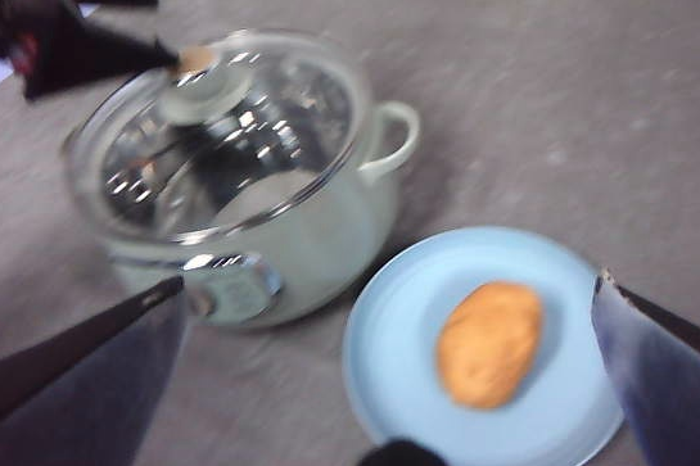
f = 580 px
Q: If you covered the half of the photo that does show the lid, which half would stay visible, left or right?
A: Right
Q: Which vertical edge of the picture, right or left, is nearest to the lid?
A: Left
